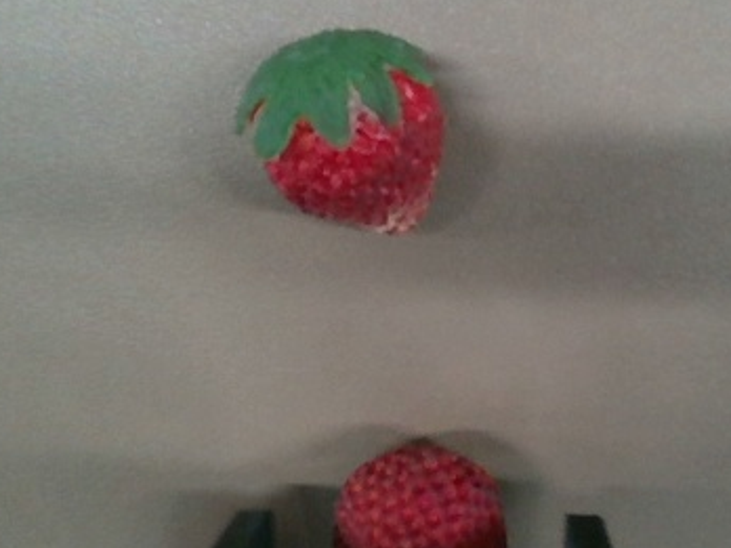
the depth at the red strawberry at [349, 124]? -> 11 centimeters.
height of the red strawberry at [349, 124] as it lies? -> 3 centimeters.
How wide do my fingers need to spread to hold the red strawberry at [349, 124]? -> 3 centimeters.
